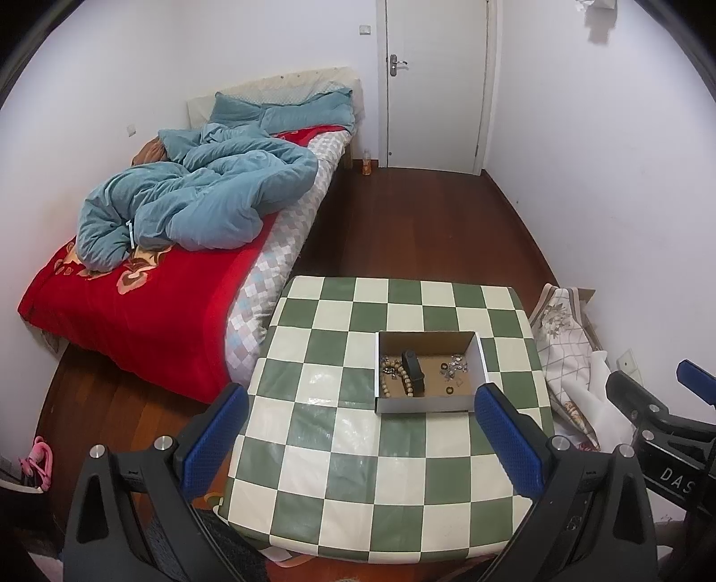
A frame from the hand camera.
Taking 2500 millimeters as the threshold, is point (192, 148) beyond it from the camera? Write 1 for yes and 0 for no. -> 0
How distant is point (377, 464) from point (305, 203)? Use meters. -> ~0.857 meters
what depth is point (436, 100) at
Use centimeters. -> ~171.8 centimeters
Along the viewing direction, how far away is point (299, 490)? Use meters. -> ~0.349 meters
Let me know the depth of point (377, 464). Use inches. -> ~14.9 inches
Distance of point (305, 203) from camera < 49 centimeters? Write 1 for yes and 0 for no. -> 0
